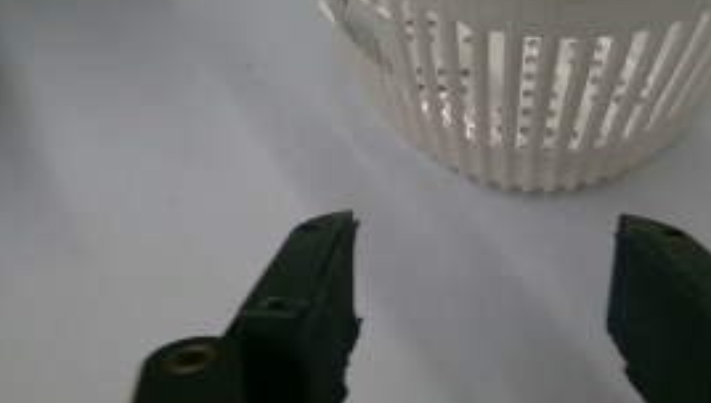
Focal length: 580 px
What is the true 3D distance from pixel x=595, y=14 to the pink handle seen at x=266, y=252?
I don't see a pink handle.
